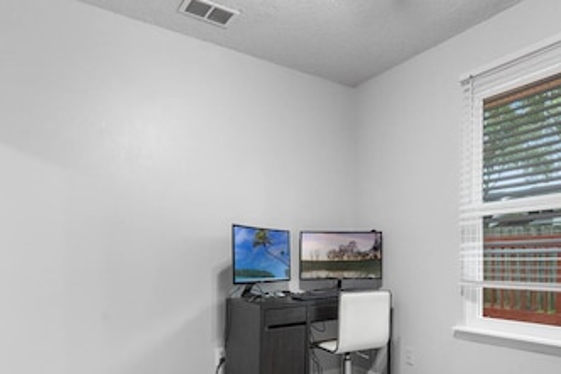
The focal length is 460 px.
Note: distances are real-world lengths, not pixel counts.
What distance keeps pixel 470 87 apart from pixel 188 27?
1.88 metres

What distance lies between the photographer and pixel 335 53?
3.50 meters

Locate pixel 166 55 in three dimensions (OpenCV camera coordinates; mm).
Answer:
(-713, -831, 3278)

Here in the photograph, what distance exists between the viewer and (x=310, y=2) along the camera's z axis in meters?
2.87

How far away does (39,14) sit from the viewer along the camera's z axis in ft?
9.60

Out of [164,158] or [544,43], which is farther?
[164,158]

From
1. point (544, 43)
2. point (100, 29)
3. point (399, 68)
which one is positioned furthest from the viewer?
point (399, 68)

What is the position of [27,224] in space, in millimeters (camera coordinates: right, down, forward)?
(-1350, 227, 2700)

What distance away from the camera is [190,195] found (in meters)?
3.23

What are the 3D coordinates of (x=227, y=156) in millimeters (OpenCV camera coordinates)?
(-355, -194, 3413)

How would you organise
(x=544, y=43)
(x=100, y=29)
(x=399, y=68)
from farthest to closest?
(x=399, y=68) → (x=100, y=29) → (x=544, y=43)

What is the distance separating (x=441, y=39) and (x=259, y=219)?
1.81 meters

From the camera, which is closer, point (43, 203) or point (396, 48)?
point (43, 203)

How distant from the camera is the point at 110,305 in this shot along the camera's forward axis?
9.37 ft

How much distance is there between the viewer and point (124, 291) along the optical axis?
2.91m

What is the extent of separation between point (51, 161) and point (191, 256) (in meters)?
0.97

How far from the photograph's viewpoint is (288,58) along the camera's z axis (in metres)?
3.62

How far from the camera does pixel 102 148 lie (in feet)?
9.76

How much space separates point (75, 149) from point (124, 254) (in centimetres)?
66

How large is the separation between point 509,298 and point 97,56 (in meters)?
2.91

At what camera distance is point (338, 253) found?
11.2 feet

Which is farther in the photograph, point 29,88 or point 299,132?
point 299,132

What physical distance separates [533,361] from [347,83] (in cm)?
266
